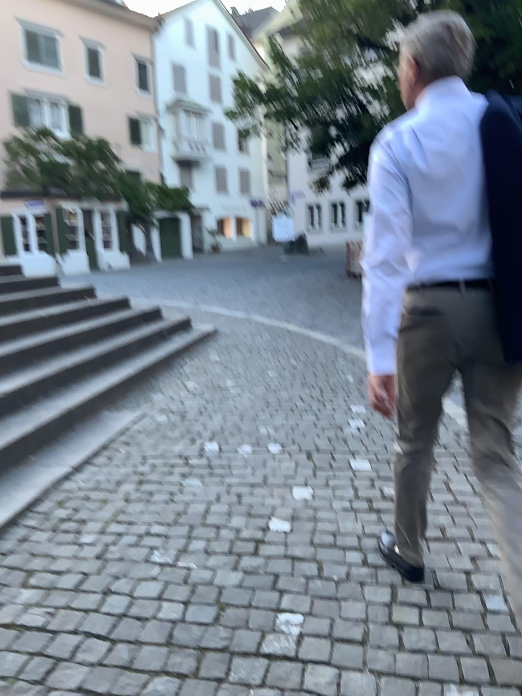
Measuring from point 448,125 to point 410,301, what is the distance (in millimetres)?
481

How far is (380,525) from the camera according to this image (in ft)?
8.24

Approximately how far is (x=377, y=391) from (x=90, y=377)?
11.1 ft

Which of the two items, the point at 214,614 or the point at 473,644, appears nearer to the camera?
the point at 473,644

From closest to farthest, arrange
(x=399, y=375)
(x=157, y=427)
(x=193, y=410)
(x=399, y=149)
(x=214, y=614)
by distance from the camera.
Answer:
1. (x=399, y=149)
2. (x=399, y=375)
3. (x=214, y=614)
4. (x=157, y=427)
5. (x=193, y=410)

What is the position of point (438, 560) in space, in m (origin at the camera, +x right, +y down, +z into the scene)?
(0.68, 0.84, 2.22)

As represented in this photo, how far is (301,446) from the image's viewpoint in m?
3.41

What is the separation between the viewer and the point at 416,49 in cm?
164

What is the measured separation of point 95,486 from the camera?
2914mm

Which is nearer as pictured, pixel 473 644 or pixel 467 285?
pixel 467 285

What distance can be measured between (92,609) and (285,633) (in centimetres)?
66

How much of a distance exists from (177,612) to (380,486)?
4.21 feet

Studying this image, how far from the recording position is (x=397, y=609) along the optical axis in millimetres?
1945

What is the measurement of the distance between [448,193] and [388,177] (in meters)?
0.16

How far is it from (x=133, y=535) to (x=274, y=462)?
980mm

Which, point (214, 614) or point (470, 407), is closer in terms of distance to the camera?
point (470, 407)

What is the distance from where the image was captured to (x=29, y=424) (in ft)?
11.3

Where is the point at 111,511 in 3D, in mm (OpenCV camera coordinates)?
(-677, 779, 2654)

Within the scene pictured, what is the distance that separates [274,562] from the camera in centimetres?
221

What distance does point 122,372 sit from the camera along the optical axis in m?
4.69

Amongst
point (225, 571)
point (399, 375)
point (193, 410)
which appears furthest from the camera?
point (193, 410)

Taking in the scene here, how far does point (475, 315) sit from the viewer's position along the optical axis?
62.4 inches

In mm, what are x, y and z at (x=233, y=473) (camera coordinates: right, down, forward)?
(-137, 698, 3057)
